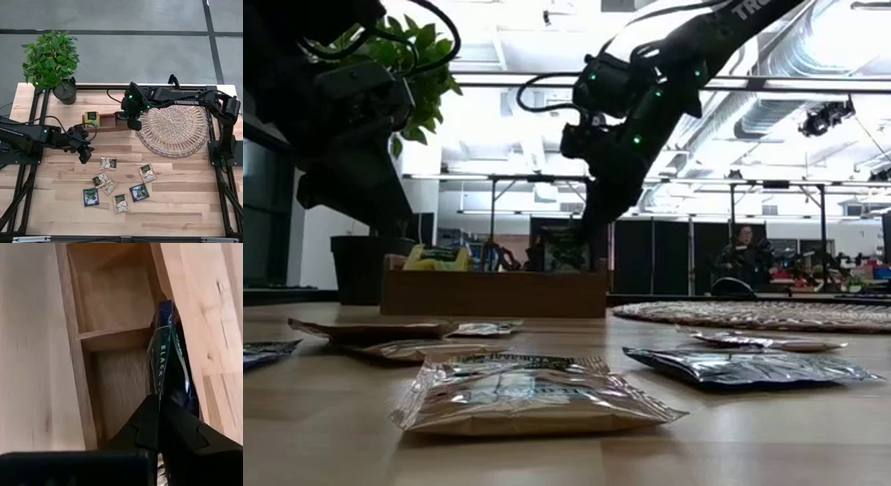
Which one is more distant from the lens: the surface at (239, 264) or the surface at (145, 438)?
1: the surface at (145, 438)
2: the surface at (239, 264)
2
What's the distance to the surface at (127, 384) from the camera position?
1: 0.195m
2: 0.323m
1
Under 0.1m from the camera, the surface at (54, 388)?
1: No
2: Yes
1
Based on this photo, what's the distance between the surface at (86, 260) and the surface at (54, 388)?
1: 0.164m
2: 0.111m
2
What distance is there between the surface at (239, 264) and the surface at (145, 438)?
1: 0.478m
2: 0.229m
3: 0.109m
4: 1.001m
2
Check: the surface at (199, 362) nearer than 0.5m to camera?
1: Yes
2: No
1
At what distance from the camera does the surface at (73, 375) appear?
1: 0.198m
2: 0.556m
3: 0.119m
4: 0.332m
1
